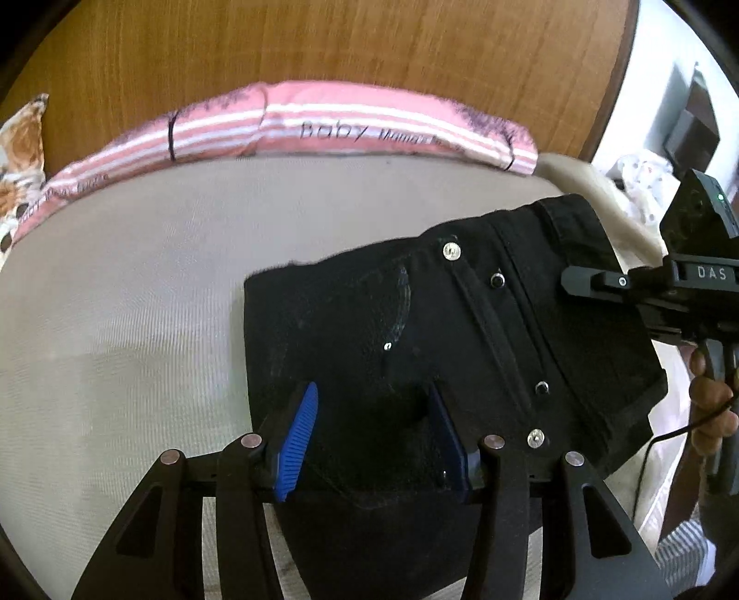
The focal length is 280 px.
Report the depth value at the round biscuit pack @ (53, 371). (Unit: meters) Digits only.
can't see any round biscuit pack
What depth does the camera see the black pants @ (416, 333) at in meters? Digits only.
0.135
does the camera sit more than 0.3 meters from the spot at (437, 191)
yep
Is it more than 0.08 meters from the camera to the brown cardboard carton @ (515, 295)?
not in frame
Is a bed in the frame?
yep
If I drew a straight line from the spot at (428, 442) to the spot at (372, 194), how long would it be in meters? Digits only.
0.288
